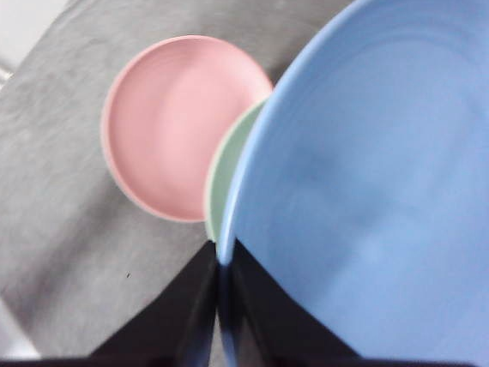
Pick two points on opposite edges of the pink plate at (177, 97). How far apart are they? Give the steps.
Actual span ≈ 18.8 cm
Edge pixels: (133, 199), (217, 39)
Span in pixels = √((217 − 133)² + (199 − 39)²) = 181 px
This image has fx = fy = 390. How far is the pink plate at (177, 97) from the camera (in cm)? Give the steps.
Depth = focal length × actual span ÷ span in pixels = 390 × 18.8 ÷ 181 = 40.5 cm
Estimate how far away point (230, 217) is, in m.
0.103
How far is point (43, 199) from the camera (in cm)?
59.1
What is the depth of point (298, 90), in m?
0.124
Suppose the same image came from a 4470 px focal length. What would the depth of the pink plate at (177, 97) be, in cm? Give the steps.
Depth = focal length × actual span ÷ span in pixels = 4470 × 18.8 ÷ 181 = 464.3 cm
